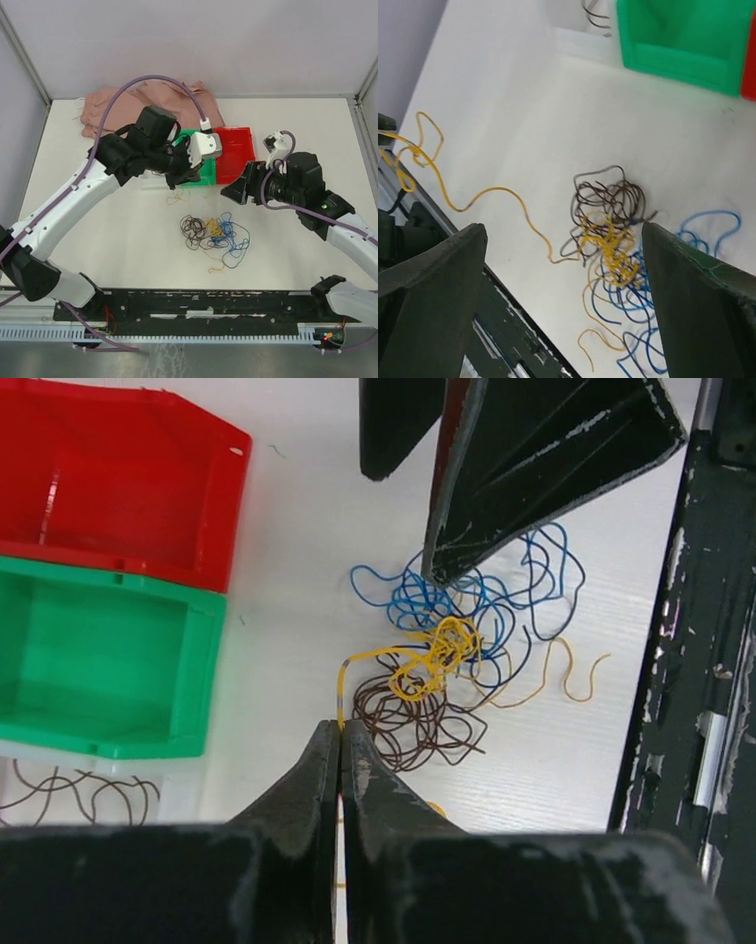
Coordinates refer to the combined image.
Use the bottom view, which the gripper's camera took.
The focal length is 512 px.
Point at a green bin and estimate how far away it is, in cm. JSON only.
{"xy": [194, 672], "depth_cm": 36.5}
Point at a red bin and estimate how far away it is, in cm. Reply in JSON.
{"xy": [117, 490], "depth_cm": 40.9}
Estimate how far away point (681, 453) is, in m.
0.38
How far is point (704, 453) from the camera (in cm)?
38.0
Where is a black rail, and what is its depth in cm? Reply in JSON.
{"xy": [739, 672], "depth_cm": 37.5}
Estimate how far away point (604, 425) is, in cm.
13.2
